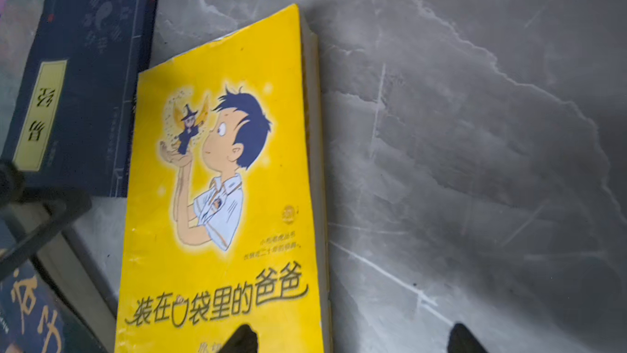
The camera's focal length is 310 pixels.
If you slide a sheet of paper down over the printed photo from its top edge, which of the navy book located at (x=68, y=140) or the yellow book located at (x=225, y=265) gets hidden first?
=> the navy book
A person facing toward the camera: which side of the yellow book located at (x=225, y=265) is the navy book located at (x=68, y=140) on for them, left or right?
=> right
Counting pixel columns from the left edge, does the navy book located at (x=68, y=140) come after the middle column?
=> no
